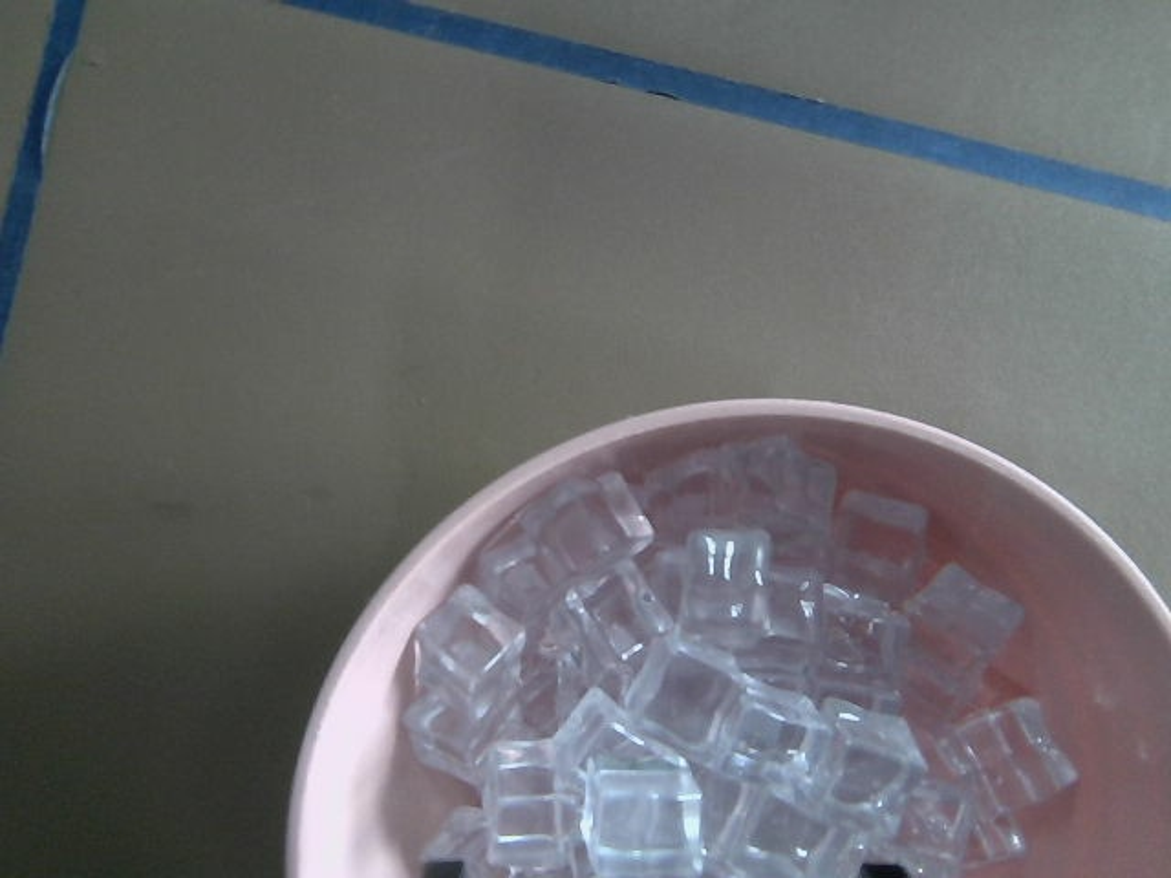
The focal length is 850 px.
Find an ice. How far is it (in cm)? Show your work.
Pixel: (880, 531)
Endpoints: (865, 594), (889, 498)
Size in pixels = √((889 − 865)² + (594 − 498)²) = 99 px
Actual size ≈ 2.6 cm
Distance from the camera = focal length × actual size ÷ size in pixels = 850 × 2.6 ÷ 99 = 22.3 cm
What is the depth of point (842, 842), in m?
0.21
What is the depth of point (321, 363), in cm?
27.5
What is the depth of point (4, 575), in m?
0.28
